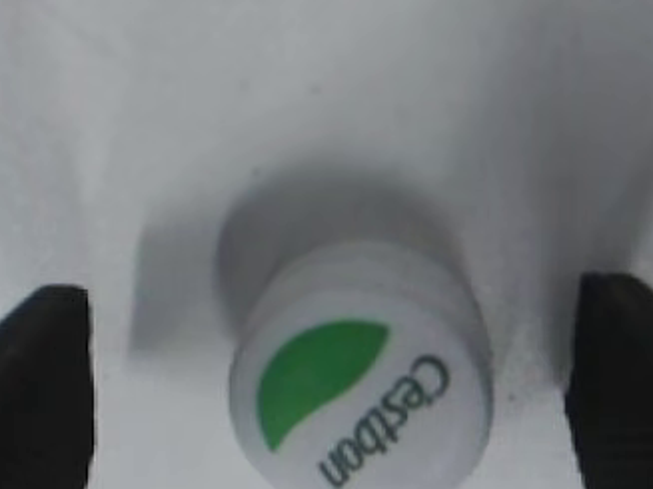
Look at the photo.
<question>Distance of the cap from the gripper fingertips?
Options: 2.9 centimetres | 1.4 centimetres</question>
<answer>1.4 centimetres</answer>
